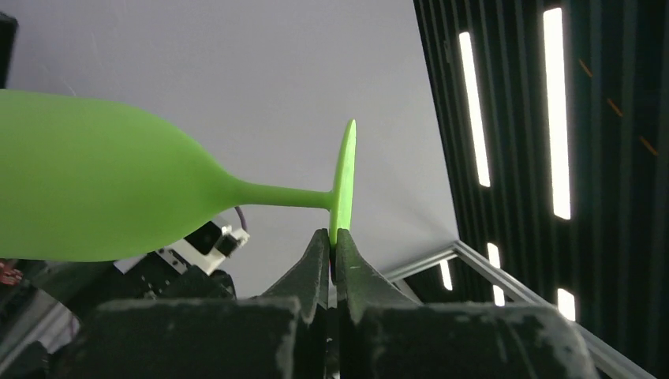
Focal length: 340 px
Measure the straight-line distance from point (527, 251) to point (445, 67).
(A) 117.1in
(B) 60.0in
B
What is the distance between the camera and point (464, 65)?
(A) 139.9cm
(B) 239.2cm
B
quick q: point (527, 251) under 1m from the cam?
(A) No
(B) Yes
A
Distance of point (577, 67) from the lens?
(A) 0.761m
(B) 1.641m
B
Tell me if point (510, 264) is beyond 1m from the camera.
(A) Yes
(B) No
A
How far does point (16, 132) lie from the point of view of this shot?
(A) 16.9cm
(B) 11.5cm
B
